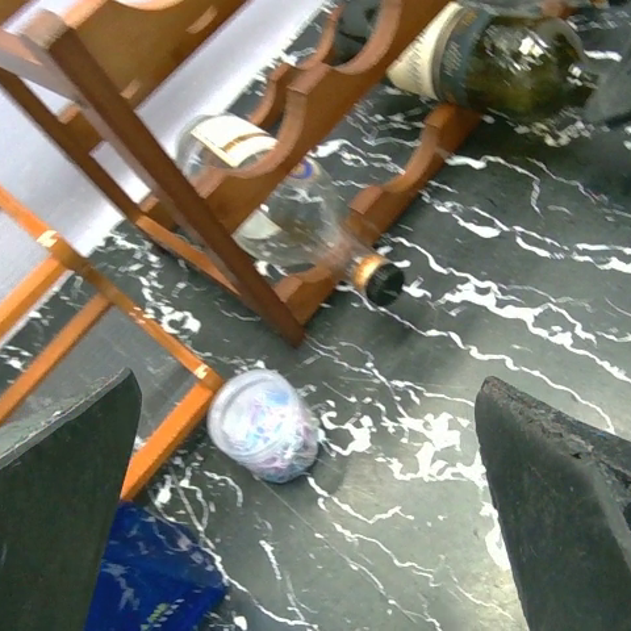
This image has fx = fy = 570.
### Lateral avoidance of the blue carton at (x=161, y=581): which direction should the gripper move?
Right.

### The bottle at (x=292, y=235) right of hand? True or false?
False.

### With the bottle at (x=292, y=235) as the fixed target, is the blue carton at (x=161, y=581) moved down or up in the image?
Up.

